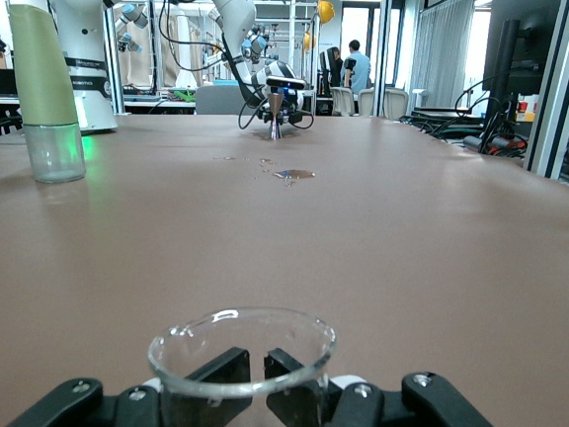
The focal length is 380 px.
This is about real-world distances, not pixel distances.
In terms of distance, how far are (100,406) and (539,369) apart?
22.5 cm

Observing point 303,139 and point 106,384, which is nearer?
point 106,384

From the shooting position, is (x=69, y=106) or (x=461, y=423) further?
(x=69, y=106)

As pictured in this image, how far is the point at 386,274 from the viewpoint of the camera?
0.316 m

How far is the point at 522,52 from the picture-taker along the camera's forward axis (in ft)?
3.548

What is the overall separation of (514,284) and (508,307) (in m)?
0.042

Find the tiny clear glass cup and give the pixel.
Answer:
[242, 357]

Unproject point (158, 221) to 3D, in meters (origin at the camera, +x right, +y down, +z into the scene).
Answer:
(-0.140, 0.009, 0.424)

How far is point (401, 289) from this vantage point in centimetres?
29.4

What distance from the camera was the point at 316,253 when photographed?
1.155 ft

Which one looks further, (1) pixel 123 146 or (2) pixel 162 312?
(1) pixel 123 146

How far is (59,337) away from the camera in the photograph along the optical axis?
231 millimetres

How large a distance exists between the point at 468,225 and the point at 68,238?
0.423 m

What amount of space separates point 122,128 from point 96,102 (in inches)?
6.20

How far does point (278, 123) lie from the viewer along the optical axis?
104.9 cm

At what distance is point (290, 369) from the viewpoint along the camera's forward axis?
125 mm

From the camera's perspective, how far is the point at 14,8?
48.9 cm

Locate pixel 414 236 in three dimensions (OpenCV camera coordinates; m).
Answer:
(0.135, 0.024, 0.396)
